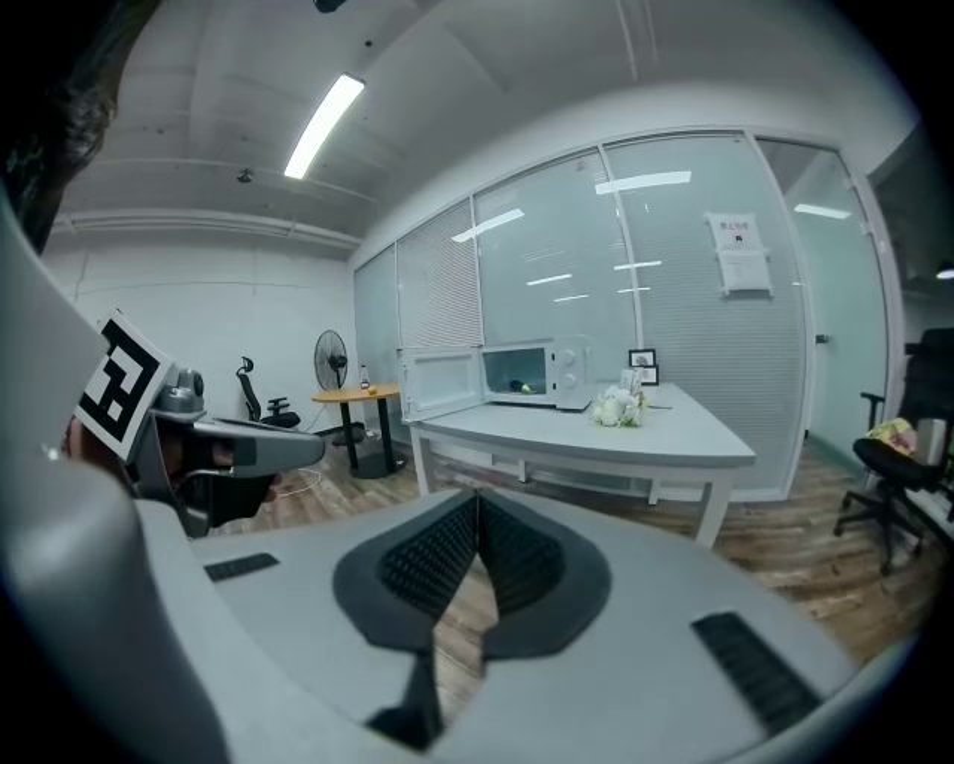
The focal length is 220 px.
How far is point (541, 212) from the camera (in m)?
1.326
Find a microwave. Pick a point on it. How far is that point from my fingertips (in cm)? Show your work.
Where the fingertips would meet: pixel (463, 485), depth: about 10.7 cm
Microwave: pixel (547, 372), depth: about 77.2 cm
Ahead = object depth - fingertip depth = 77.2 - 10.7 = 66.5 cm
Right of the fingertips: about 25.5 cm
Down from the fingertips: about -7.9 cm
Straight-line distance = sqrt(ahead^2 + right^2 + down^2) = sqrt(66.5^2 + 25.5^2 + (-7.9)^2) = 71.7 cm
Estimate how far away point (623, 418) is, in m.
0.522
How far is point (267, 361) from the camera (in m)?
2.136
